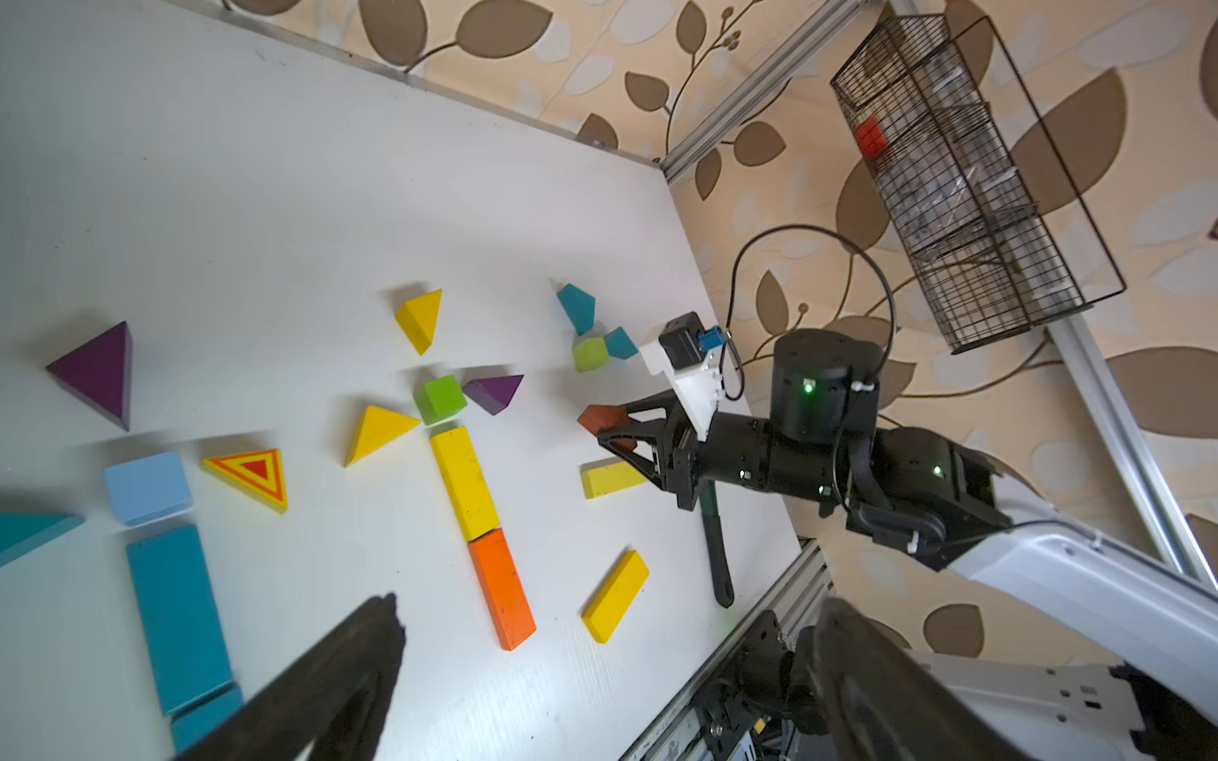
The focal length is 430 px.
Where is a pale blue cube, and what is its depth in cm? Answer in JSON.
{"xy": [146, 484], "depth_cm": 23.8}
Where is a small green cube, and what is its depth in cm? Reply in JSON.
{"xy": [441, 400], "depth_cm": 36.6}
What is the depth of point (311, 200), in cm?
37.5
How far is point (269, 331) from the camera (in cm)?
32.3
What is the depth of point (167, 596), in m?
0.24
